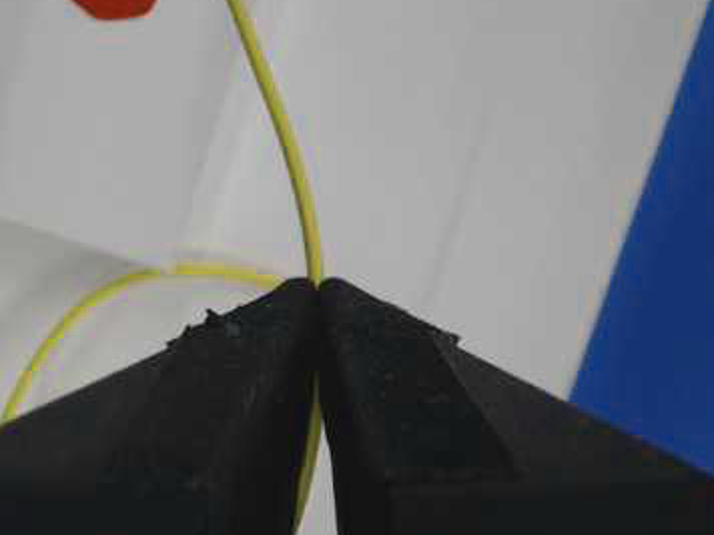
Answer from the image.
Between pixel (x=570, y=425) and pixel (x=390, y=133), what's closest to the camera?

Pixel (x=570, y=425)

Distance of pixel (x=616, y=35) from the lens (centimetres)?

25.5 cm

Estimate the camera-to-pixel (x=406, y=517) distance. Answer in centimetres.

7.6 cm

